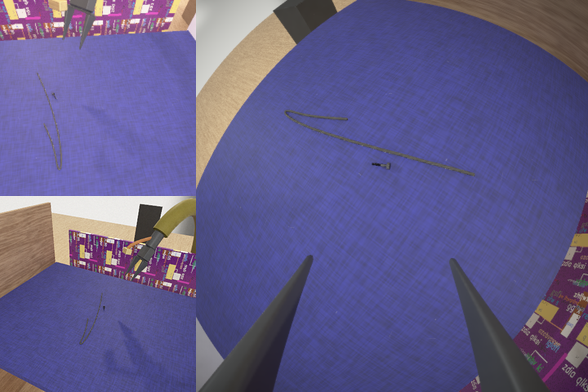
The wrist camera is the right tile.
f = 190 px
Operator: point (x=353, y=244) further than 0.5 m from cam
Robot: no
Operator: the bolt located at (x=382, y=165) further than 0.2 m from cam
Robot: yes
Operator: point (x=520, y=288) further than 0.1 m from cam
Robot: yes
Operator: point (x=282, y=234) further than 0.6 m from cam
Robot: no
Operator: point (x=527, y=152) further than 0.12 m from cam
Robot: yes
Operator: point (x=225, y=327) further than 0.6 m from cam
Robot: no
